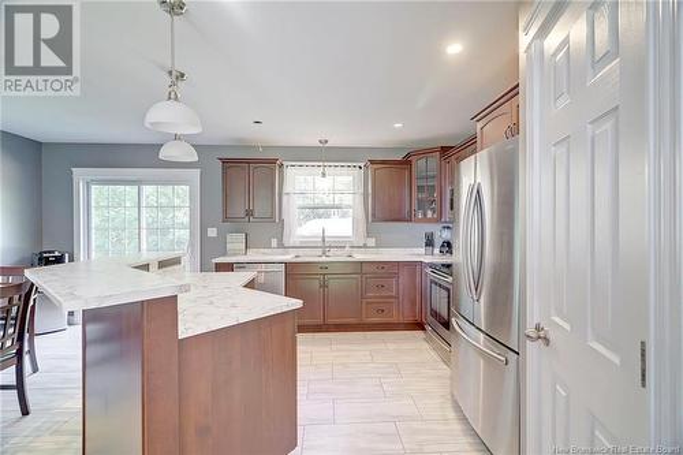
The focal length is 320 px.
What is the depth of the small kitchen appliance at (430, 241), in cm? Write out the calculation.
Endpoints: (429, 231), (429, 254)
True span ≈ 34.0 cm
Apparent span = 254 − 231 = 23 px
Distance from the camera = focal length × true span / apparent span = 320 × 34.0 / 23 = 473.0 cm
